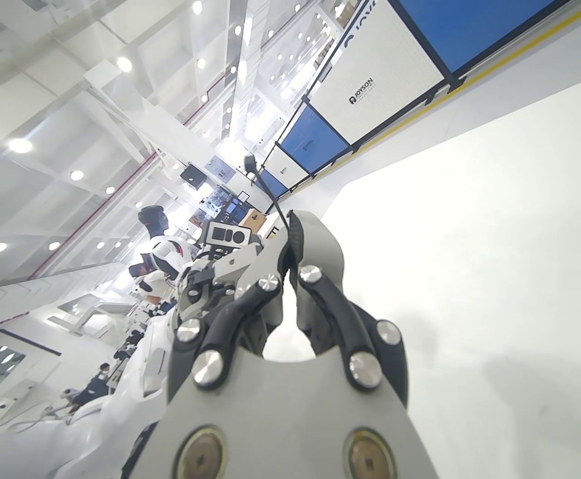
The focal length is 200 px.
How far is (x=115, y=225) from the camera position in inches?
205.41

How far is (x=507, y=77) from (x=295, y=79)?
539.6 centimetres

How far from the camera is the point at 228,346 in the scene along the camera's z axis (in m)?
0.063

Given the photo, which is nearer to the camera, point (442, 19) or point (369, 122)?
point (442, 19)

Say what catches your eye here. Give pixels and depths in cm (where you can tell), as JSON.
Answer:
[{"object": "white table", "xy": [454, 226], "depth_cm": 28.5}, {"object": "black zip tie", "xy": [277, 206]}]

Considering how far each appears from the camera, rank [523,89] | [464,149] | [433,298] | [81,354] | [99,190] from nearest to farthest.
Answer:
[433,298] → [464,149] → [523,89] → [81,354] → [99,190]

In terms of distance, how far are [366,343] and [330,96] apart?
3.299 meters

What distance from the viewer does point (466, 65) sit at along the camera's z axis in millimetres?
1862

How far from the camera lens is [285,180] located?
4886 mm

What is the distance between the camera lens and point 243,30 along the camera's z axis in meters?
4.441

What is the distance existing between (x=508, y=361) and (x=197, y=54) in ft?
18.906

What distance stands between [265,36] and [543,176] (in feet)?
22.058

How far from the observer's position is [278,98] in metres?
5.709

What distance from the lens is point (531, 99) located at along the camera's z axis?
1.238 meters

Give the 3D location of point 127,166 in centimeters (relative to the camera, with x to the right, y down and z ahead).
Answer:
(-412.9, -137.4, 473.4)

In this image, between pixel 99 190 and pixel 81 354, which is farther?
pixel 99 190

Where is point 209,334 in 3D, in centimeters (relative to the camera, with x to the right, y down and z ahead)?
(-3.1, 3.6, 6.7)

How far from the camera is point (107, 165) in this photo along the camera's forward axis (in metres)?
4.389
